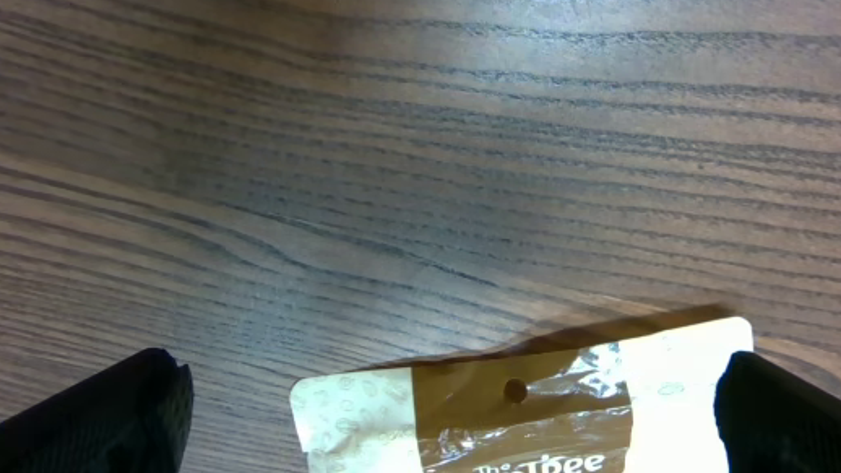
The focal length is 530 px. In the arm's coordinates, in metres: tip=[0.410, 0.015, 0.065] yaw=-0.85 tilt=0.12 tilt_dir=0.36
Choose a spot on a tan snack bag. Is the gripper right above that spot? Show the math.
Tan snack bag: at (590, 415)
Spot straight below the gripper: (422, 226)
Error right in the picture ≈ 0.054 m
Error up in the picture ≈ -0.061 m
Picture right, in the arm's axes = (cos(yaw), sin(yaw)) = (cos(-0.85), sin(-0.85)) = (0.660, -0.751)
Picture up, in the arm's axes = (-sin(yaw), cos(yaw)) = (0.751, 0.660)
Move = error right × picture right + error up × picture up = 0.054 × (0.660, -0.751) + (-0.061) × (0.751, 0.660) = (-0.010, -0.081) m
Goal = tip + move = (0.410, 0.015) + (-0.010, -0.081) = (0.400, -0.066) m
Distance to move = √((-0.010)² + (-0.081)²) = 0.082 m
Lined up (within 0.02 m)? 0.082 ≥ 0.02, so no
